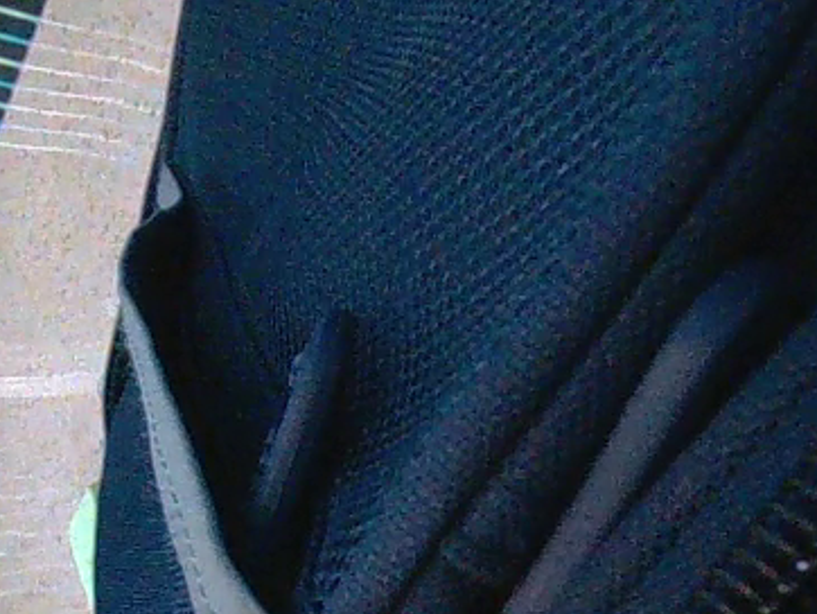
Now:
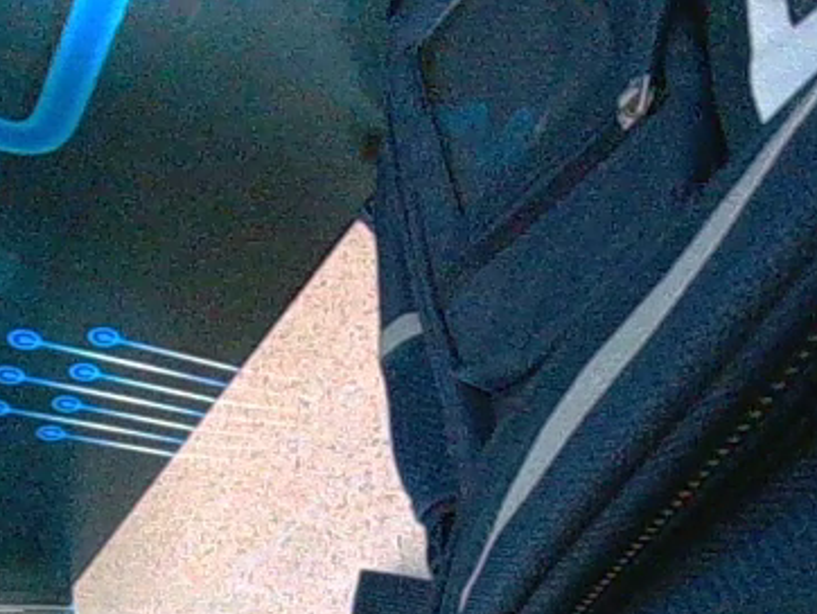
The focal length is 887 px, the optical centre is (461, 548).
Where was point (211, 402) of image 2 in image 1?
[15, 68]
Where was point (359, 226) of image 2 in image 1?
out of view
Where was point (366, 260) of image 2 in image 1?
out of view
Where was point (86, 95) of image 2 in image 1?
out of view
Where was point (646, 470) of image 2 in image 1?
moved
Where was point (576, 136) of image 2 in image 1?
out of view
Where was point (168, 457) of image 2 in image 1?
out of view
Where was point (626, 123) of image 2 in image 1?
out of view
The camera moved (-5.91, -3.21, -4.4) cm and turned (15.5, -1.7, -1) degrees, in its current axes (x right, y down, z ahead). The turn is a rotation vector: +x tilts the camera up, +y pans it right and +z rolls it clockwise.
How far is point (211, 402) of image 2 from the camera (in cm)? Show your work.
In image 1: (15, 68)
Lens distortion: small
Corrected for the turn = (15, 68) rotated by (-15.5, 1.7, 1) degrees = (95, 342)
Shift in x = 95 - 211 = -116 px
Pixels from centre = 95 - 461 = -366 px
Depth = (focal length · move right - pixels from centre · move ahead) / shift = (887 · (-5.91) - (-366) · (-4.4)) / (-116) = (-5242.17 - 1610.4) / (-116) = -6852.57 / (-116) = 59.1 cm
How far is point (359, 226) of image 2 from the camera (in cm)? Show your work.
In image 1: out of view, so can't triangulate
Depth by eye ≈ 46.5 cm
